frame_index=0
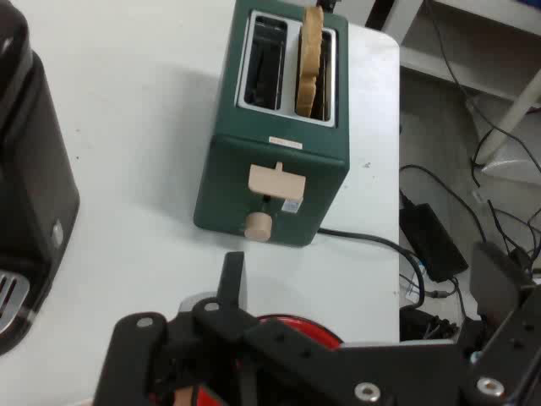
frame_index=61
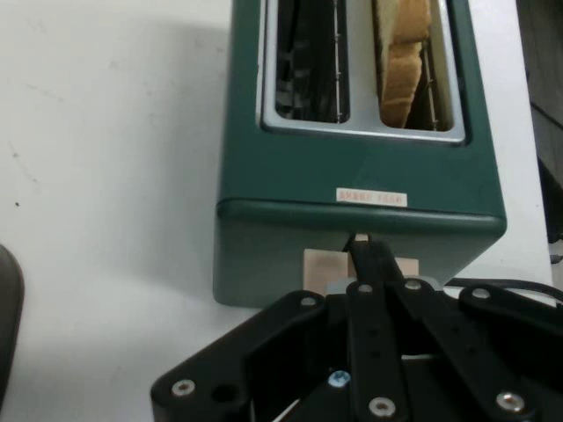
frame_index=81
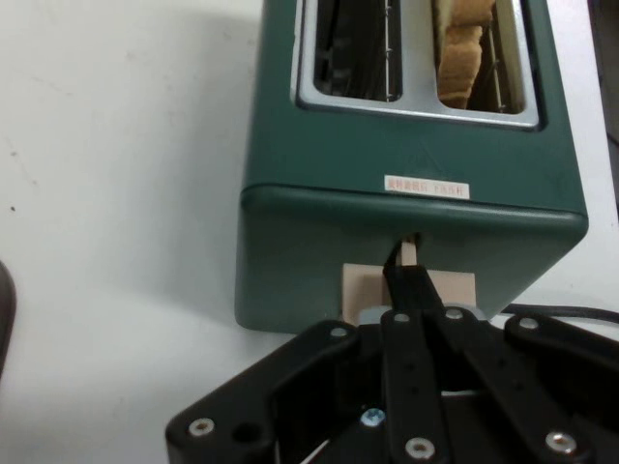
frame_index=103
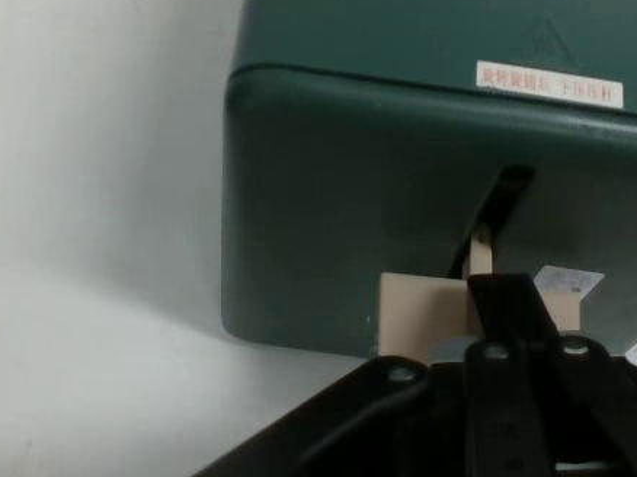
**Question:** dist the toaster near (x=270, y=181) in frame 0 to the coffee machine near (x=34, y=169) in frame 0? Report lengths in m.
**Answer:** 0.188 m

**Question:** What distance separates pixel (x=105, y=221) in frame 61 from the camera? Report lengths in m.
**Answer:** 0.371 m

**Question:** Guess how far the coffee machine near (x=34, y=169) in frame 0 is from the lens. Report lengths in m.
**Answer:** 0.387 m

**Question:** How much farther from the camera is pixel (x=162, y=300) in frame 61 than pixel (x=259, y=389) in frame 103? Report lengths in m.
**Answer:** 0.049 m

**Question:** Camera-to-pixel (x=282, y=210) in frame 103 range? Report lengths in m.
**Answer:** 0.209 m

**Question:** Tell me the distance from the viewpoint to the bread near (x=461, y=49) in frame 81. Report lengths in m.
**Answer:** 0.222 m

